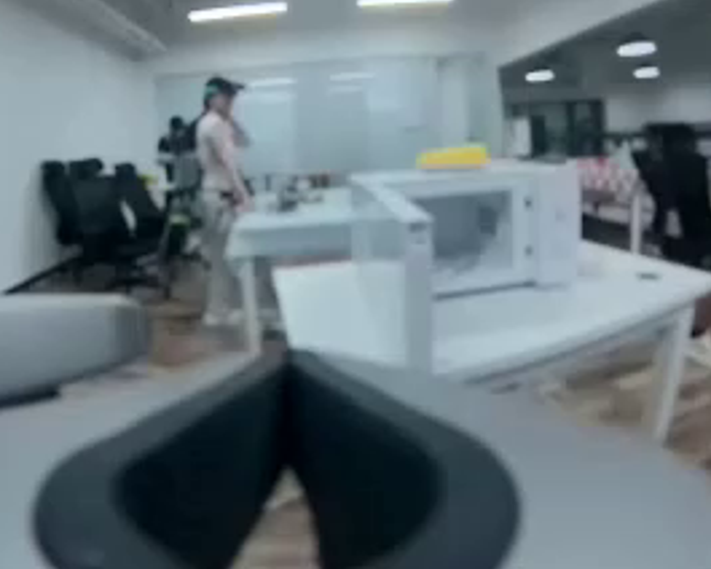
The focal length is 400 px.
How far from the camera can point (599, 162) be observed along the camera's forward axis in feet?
9.563

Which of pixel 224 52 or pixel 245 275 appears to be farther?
pixel 224 52

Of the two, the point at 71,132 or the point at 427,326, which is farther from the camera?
the point at 71,132

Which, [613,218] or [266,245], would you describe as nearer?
[266,245]

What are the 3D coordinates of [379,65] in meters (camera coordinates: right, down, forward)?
(0.443, -3.168, 5.396)

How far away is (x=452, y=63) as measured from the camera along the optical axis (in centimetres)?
555.7

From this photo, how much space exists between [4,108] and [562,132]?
7.228 metres

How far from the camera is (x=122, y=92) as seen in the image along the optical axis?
14.788 ft

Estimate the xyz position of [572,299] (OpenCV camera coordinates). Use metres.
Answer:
(0.438, 0.046, 0.816)

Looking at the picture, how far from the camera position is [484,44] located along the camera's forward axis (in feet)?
17.932

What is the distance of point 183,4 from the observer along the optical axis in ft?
14.436

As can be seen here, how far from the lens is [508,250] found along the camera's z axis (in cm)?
88.8

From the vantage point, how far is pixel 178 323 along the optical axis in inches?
103.51

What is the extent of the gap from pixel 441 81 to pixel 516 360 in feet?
19.515

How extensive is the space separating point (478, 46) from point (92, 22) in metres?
5.605

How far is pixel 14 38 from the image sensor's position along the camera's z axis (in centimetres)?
235.6

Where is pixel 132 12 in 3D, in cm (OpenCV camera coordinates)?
(-296.6, -352.9, 402.7)

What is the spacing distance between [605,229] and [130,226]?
4.792 metres

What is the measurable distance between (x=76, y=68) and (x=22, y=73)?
38.61 inches

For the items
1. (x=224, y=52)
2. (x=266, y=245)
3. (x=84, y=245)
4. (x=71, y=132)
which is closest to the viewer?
(x=266, y=245)

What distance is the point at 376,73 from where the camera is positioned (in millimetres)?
5433

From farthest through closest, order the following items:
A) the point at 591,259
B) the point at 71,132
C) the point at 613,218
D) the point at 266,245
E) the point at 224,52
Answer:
the point at 224,52
the point at 613,218
the point at 71,132
the point at 266,245
the point at 591,259

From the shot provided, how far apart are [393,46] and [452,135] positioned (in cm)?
162.9
